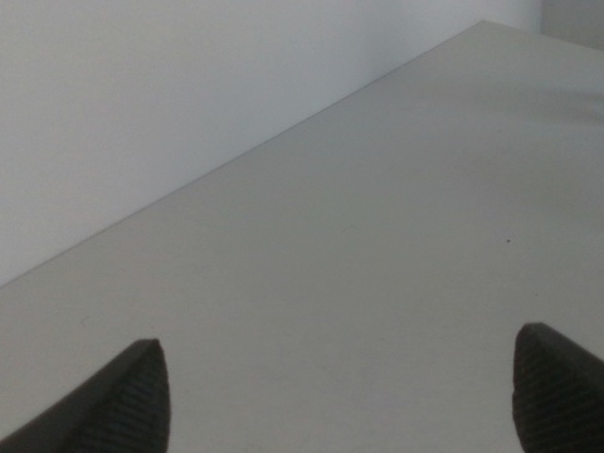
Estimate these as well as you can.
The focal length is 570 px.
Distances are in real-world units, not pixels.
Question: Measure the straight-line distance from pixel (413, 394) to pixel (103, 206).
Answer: 413 mm.

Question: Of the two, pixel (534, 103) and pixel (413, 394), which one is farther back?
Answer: Pixel (534, 103).

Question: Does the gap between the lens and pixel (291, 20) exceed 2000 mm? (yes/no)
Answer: No.

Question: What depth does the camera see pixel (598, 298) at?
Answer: 458 mm.

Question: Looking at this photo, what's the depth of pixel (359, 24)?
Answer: 745 mm.

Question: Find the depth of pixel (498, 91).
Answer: 747 mm.

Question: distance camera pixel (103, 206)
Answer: 660 mm.

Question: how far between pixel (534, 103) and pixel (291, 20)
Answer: 317 mm.

